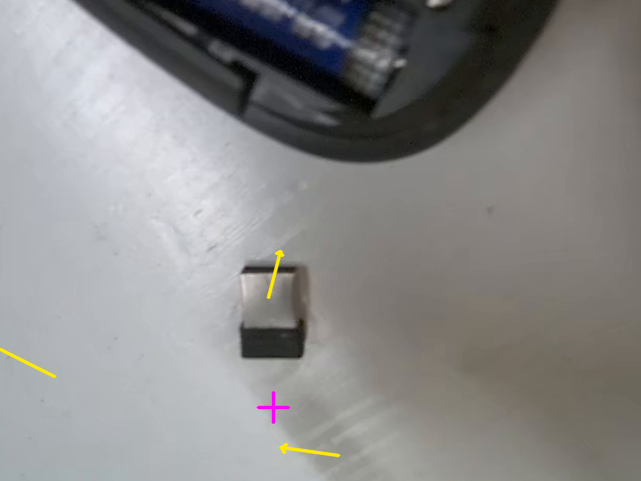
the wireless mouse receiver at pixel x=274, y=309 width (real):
1.5 cm
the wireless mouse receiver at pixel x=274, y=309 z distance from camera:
11.3 cm
